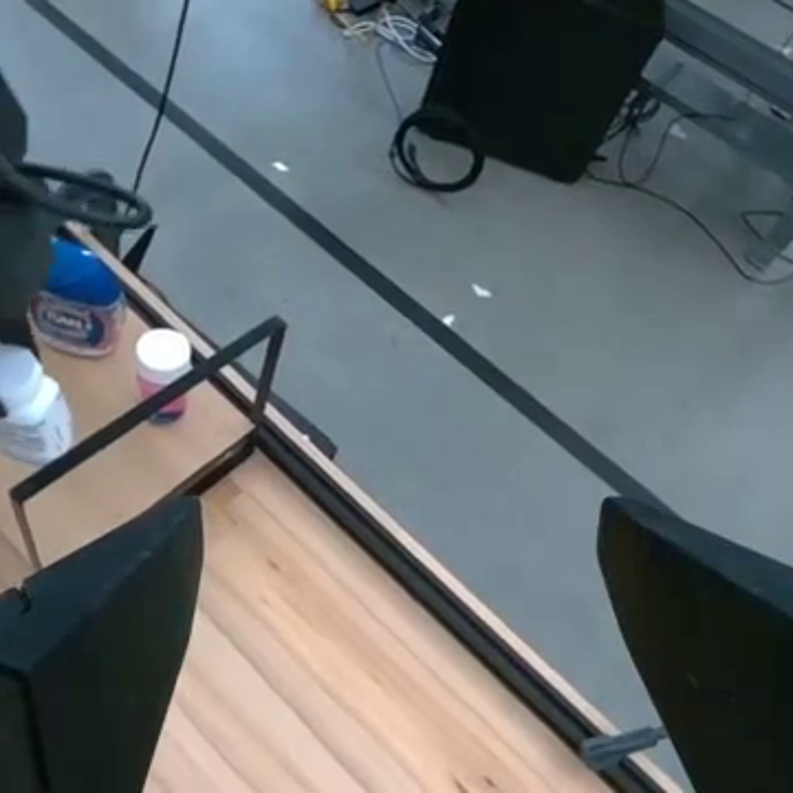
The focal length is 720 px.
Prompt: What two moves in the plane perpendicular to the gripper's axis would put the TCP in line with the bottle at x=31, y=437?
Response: left by 20.9cm / down by 12.8cm

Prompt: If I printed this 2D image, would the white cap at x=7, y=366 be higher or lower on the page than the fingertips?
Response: higher

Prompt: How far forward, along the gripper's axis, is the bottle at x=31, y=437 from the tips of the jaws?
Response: 32.3cm

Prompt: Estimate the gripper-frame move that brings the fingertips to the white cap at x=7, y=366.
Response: left by 21.4cm / down by 7.9cm / forward by 31.9cm

